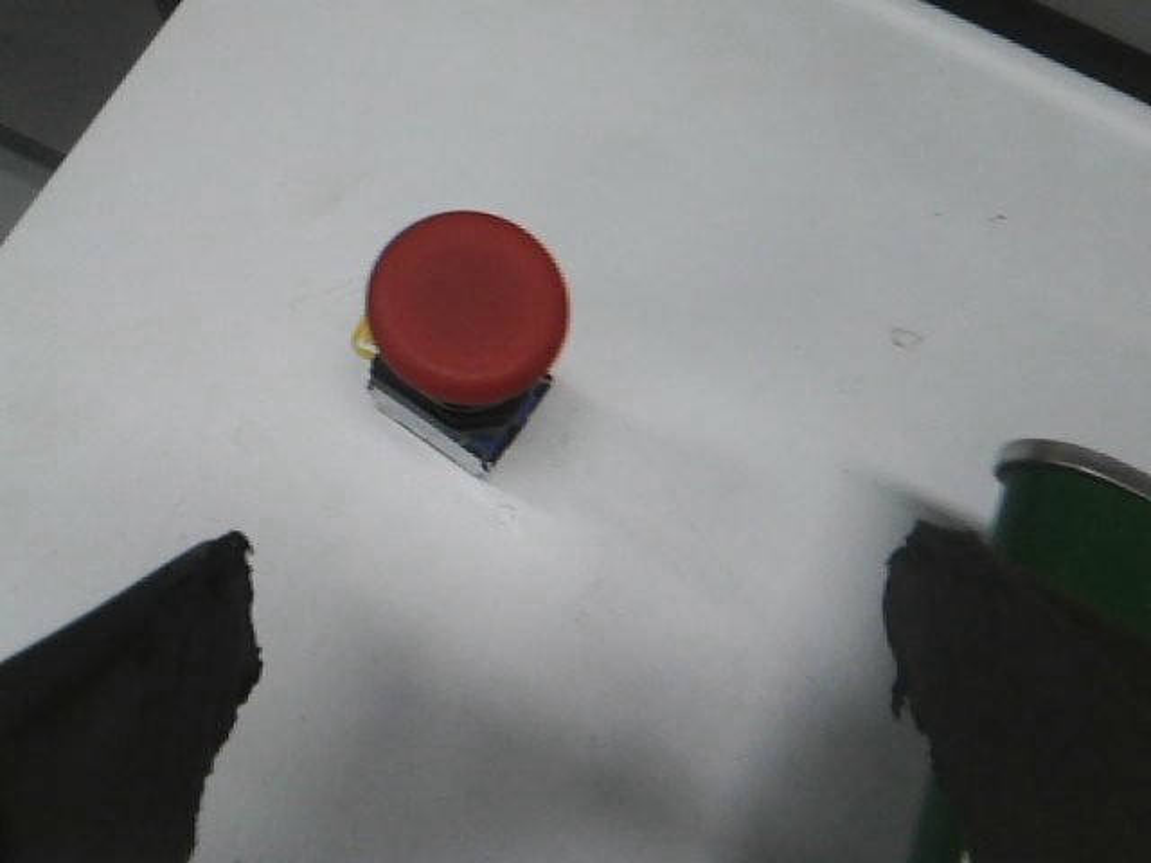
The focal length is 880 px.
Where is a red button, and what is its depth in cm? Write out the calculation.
Location: (464, 288)
Edge pixels: (367, 307), (567, 307)
Apparent size = 567 - 367 = 200 px
Real size ≈ 3.7 cm
Depth = focal length × real size / apparent size = 880 × 3.7 / 200 = 16.3 cm
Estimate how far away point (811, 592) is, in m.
0.231
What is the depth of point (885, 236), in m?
0.265
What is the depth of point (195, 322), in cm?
23.3
